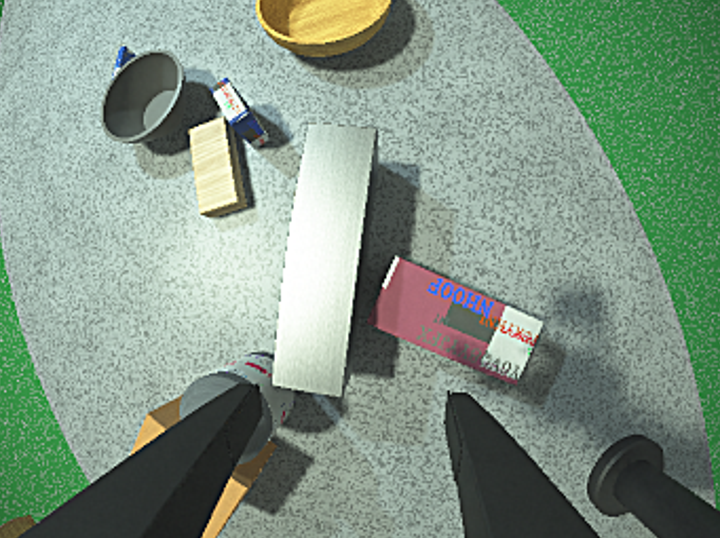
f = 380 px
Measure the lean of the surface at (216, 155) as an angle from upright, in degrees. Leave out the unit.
89
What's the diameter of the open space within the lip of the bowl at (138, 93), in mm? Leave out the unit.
90
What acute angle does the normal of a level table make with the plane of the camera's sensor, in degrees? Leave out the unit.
85
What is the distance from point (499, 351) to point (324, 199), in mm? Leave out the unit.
162
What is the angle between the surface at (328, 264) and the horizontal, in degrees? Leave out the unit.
0
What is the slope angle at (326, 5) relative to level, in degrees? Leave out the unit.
0
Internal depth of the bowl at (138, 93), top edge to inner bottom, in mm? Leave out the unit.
45
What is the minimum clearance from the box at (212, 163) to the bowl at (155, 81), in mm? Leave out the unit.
18
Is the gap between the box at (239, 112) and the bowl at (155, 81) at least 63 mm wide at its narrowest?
No.
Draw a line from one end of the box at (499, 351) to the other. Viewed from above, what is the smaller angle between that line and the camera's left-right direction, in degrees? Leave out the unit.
24
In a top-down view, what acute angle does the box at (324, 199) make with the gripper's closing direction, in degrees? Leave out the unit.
84
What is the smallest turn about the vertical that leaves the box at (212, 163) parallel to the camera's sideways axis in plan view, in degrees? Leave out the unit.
75
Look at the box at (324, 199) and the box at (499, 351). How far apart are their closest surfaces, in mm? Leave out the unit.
7
